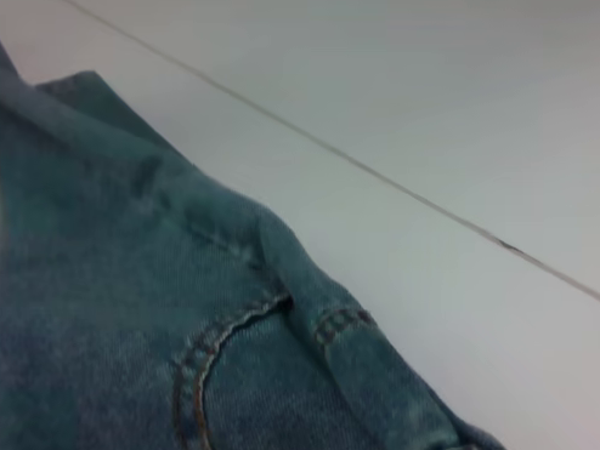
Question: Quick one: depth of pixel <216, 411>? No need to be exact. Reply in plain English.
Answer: 31 centimetres.

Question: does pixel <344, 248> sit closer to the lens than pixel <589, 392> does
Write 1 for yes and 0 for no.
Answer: 0

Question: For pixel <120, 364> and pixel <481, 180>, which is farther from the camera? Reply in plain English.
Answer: Pixel <481, 180> is the more distant one.

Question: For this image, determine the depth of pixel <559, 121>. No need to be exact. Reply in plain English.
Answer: 54 centimetres, roughly.

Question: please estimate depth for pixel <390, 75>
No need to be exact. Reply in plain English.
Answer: Roughly 59 centimetres from the viewpoint.

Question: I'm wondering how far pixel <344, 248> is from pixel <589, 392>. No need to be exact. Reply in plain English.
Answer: Looks like 15 centimetres.

